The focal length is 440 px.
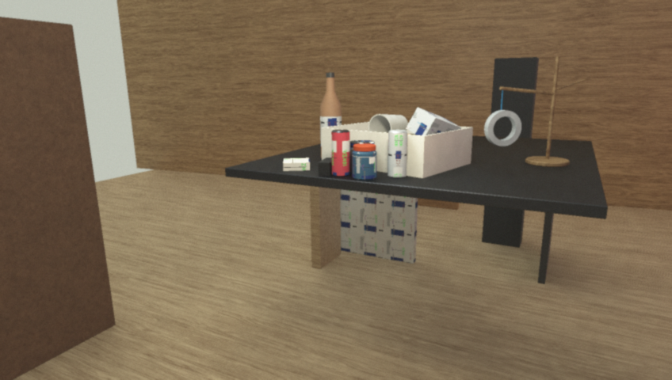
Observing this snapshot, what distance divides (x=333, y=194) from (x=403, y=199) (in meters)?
0.45

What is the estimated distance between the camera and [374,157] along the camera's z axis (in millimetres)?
1232

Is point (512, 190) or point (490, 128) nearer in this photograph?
point (512, 190)

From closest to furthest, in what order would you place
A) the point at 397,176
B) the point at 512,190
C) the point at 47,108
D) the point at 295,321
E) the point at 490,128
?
the point at 512,190
the point at 397,176
the point at 490,128
the point at 47,108
the point at 295,321

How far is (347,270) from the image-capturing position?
281.3 cm

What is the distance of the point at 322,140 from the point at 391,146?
1.070 feet

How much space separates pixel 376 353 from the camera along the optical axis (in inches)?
76.81

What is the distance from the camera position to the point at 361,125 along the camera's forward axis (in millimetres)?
1651

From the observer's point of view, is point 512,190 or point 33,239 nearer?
point 512,190

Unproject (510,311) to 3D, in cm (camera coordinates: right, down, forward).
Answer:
(90.1, 62.7, 229.0)

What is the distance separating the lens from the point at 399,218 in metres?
2.87

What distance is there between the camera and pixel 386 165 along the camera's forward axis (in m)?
1.34

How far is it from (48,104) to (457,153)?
163.1 cm

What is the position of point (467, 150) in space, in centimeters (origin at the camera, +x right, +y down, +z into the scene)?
(43.1, -13.1, 145.0)

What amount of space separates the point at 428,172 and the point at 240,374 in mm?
1173

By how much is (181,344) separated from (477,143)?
161.2cm

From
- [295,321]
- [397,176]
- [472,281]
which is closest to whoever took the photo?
[397,176]

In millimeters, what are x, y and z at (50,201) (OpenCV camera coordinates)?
(-1198, 48, 1862)

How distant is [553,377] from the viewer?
5.847ft

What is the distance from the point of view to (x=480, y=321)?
86.47 inches

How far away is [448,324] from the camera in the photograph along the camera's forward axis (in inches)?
85.77

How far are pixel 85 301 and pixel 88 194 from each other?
49.6cm

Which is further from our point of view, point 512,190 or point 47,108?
point 47,108
